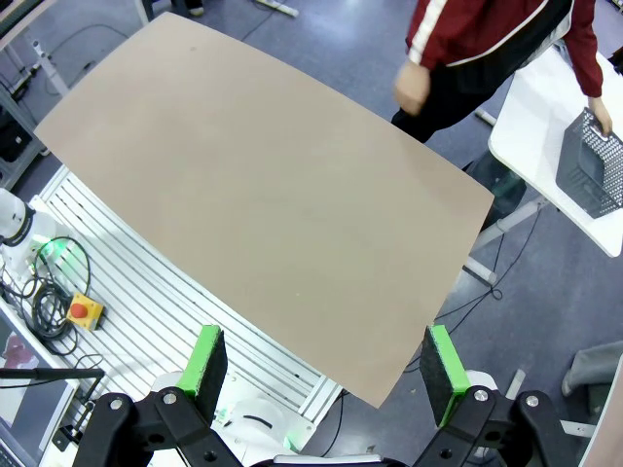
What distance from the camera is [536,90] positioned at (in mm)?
985

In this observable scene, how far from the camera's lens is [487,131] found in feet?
6.550

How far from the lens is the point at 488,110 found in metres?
2.052

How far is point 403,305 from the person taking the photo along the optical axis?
727 millimetres

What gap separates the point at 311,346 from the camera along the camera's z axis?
2.261ft

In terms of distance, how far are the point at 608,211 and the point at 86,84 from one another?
1.624m

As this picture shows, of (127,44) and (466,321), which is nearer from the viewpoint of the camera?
(127,44)

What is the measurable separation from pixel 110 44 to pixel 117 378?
2.440 metres

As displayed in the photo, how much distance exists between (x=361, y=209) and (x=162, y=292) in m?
0.530

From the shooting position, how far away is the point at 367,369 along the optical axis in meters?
0.683

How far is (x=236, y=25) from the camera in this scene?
211.4 cm

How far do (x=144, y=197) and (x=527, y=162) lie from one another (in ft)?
3.389

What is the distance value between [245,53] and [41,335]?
98.2cm

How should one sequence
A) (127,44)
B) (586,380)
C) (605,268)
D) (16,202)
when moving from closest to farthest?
1. (16,202)
2. (127,44)
3. (586,380)
4. (605,268)

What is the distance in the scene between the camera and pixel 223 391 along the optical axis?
0.761 meters

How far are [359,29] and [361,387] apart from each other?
236.7cm

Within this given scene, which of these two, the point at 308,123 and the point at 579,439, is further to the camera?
the point at 579,439

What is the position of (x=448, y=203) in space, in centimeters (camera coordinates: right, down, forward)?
(32.7, -9.3, 81.1)

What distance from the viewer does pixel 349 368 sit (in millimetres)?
681

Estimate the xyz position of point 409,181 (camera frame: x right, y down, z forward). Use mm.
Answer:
(231, -146, 819)

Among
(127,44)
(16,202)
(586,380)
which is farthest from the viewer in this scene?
(586,380)

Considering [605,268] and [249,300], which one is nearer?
[249,300]

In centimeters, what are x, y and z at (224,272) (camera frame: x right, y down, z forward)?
(-18.5, 6.5, 71.9)
